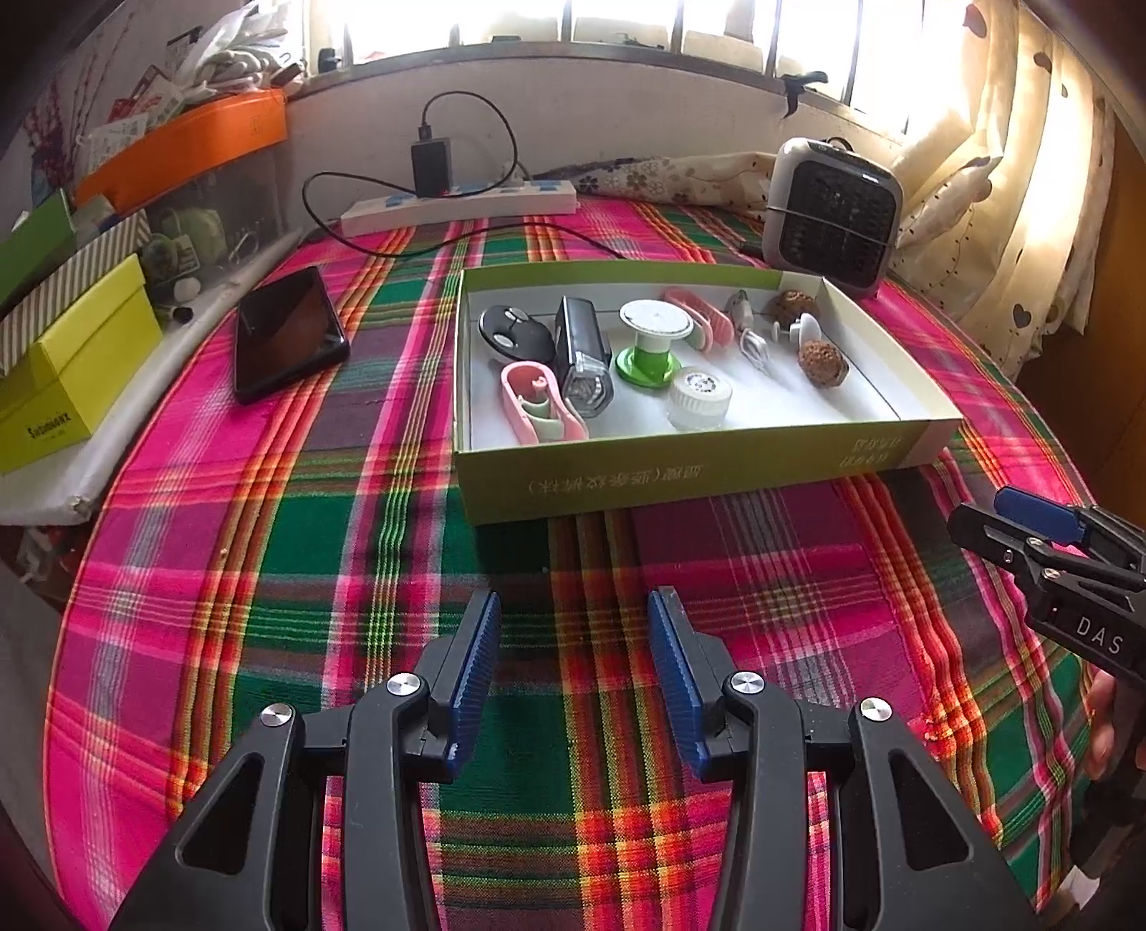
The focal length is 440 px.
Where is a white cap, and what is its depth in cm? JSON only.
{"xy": [698, 395], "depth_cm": 17.1}
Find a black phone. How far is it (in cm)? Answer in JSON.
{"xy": [288, 331], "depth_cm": 22.4}
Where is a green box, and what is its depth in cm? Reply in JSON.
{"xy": [507, 483], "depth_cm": 13.4}
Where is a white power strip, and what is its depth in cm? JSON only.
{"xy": [551, 198], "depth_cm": 38.3}
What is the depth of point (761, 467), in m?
0.152
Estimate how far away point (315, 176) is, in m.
0.402
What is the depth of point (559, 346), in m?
0.192
